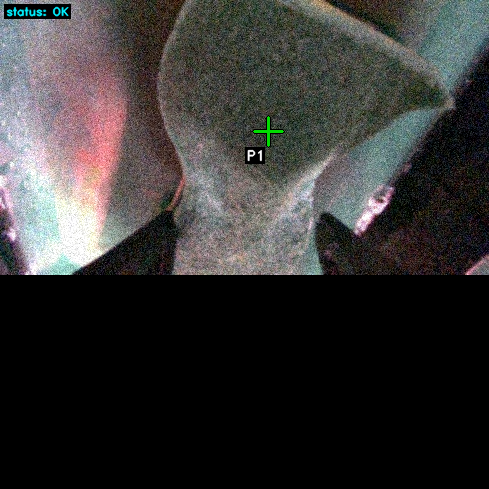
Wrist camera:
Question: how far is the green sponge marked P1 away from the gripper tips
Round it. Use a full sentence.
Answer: The green sponge marked P1 sits 4 centimeters from the gripper's fingertips.

